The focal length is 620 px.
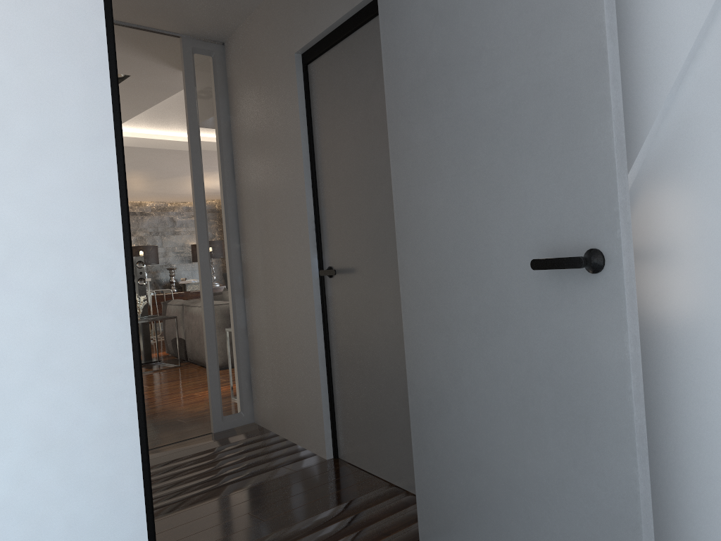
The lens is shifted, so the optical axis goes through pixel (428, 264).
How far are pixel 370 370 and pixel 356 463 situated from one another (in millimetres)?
523

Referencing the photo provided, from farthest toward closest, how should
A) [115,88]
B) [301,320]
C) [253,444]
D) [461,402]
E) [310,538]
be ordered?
[253,444]
[301,320]
[310,538]
[461,402]
[115,88]

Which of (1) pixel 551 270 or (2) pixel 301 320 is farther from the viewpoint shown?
(2) pixel 301 320

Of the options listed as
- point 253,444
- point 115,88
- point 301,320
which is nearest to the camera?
point 115,88

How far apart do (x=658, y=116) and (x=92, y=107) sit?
1324 mm

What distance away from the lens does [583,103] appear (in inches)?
57.6

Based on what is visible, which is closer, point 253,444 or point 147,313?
point 253,444

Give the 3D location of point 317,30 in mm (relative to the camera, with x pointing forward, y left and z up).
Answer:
(2943, 525, 1110)

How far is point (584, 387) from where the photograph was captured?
4.99ft

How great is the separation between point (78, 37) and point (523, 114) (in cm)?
108

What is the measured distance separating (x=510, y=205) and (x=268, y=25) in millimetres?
2361

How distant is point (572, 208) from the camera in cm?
151

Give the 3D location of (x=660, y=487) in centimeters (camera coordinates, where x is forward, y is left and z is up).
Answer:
(157, -59, -56)

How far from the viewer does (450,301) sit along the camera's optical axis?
1.94 meters

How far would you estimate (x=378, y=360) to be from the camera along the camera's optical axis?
2800 mm

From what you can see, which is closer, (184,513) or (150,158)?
(184,513)

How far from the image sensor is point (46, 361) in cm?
134

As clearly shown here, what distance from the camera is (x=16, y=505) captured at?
1.29m

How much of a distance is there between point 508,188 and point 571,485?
2.60 feet

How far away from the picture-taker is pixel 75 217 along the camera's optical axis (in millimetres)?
1398

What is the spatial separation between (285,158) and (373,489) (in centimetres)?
177

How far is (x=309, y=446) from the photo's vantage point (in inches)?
133

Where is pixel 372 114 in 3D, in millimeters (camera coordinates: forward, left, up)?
(2691, 242, 651)
